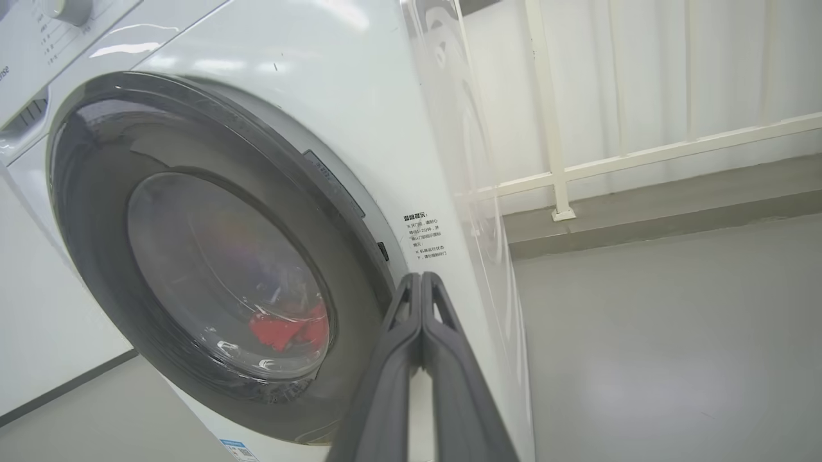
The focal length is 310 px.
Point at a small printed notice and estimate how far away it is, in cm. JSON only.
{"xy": [424, 230], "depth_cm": 29.1}
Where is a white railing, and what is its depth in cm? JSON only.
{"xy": [746, 135], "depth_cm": 92.7}
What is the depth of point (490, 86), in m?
1.097
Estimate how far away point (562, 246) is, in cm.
110.9
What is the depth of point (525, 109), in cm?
109.5
